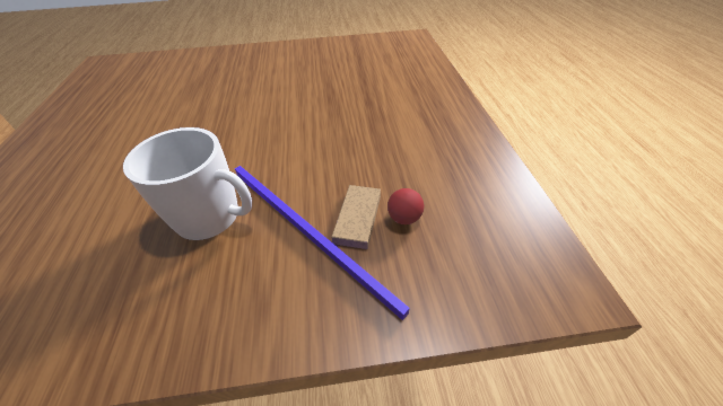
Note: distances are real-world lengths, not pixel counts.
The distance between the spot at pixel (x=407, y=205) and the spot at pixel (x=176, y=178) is 219mm.
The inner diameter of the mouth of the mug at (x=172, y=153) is 78mm.
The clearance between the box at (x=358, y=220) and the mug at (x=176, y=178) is 89mm.
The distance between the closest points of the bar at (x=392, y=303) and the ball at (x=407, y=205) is 65mm.
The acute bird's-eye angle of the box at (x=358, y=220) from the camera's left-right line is 78 degrees.
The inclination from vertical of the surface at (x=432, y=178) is 90 degrees.
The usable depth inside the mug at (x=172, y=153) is 89mm.
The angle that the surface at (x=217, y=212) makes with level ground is 84 degrees.
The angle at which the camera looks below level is 47 degrees.
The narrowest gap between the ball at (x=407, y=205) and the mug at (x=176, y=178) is 143mm.
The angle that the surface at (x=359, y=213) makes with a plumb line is 90 degrees.
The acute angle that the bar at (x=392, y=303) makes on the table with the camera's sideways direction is 45 degrees.
